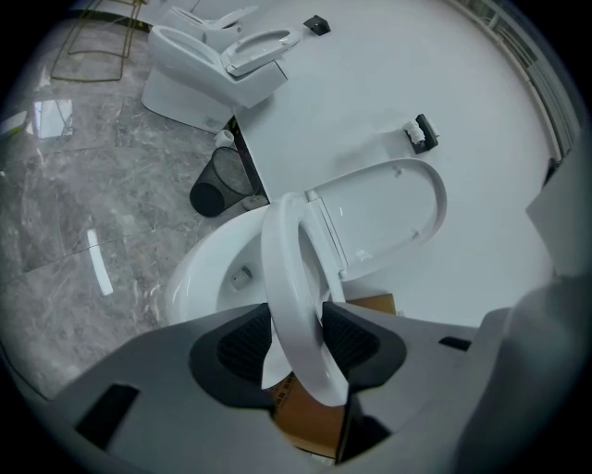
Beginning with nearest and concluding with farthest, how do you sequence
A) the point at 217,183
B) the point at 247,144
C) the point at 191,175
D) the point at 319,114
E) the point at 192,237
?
the point at 217,183
the point at 192,237
the point at 191,175
the point at 319,114
the point at 247,144

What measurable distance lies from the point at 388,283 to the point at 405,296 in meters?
0.163

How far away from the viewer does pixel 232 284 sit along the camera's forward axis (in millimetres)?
477

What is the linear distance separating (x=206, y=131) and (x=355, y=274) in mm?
1214

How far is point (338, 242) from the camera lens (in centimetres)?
53.9

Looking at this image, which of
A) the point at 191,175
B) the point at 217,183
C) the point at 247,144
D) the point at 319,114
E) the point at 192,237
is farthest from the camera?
the point at 247,144

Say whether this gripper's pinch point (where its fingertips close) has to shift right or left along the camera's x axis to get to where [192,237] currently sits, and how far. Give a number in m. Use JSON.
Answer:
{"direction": "left", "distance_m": 0.450}

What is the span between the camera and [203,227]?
576mm

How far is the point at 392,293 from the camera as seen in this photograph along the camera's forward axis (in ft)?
2.472

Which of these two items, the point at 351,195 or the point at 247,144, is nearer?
the point at 351,195

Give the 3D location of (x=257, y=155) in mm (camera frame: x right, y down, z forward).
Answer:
(-271, -566, 894)

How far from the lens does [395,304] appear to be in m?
0.759

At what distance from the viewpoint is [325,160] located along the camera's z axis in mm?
731

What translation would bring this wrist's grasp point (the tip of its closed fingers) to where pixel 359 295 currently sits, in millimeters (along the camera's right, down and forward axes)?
(416, 348, 741)

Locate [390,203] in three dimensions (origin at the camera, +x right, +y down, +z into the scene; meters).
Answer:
(0.363, -0.126, 0.471)

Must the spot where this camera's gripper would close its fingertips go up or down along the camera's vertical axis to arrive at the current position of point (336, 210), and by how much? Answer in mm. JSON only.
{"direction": "up", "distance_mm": 151}

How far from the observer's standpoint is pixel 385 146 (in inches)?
23.08

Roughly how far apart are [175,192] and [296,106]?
2.783 feet

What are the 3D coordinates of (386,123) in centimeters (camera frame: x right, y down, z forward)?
(47.6, -59.5, 54.5)

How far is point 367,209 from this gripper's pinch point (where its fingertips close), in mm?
495

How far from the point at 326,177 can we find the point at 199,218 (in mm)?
697

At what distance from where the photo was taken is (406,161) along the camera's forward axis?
1.294 feet

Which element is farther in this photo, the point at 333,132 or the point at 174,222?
the point at 333,132

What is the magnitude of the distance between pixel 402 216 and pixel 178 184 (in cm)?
97.7

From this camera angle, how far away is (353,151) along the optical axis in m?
0.657

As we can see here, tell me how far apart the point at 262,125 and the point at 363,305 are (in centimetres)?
137.6

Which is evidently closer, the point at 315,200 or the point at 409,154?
the point at 315,200
